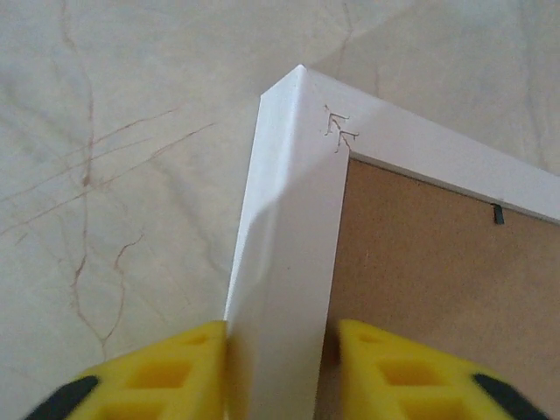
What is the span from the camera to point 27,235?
3.12 inches

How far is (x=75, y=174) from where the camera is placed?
8.4 centimetres

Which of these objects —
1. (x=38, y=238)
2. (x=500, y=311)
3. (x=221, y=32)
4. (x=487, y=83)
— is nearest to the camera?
(x=38, y=238)

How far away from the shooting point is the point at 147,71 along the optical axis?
92 mm

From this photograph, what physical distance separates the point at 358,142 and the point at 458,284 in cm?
6.9

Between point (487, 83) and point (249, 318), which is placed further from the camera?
point (487, 83)

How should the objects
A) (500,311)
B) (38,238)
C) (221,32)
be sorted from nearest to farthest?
(38,238) → (221,32) → (500,311)

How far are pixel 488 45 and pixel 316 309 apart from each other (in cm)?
15.8

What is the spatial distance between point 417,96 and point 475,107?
0.038 meters

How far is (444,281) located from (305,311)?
0.062 metres

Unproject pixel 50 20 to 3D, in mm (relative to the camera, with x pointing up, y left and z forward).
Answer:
(46, 55, 83)

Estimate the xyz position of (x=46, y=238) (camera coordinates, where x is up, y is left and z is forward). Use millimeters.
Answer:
(-6, 55, 81)

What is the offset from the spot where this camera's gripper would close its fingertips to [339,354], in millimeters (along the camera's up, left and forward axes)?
(-4, -16, 0)

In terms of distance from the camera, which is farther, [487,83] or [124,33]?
[487,83]

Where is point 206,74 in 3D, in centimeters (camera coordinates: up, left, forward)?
(4.0, 2.0, 10.0)

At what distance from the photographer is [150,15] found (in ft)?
0.306

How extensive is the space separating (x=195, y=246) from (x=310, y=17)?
3.37 inches

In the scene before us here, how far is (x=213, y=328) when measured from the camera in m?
0.086

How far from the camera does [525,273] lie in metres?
0.141

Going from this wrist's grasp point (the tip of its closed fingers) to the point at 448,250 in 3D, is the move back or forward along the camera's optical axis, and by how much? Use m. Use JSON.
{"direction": "forward", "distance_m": 0.026}

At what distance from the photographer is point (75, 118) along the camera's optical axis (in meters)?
0.084

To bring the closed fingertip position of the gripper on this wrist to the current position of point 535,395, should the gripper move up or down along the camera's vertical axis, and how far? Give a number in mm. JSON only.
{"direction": "down", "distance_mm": 47}

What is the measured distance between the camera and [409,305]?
0.362 ft

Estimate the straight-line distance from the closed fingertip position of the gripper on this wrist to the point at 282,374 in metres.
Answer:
0.013

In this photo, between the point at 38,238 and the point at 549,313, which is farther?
the point at 549,313

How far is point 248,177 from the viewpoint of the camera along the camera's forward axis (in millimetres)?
103

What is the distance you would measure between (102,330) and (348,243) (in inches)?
2.72
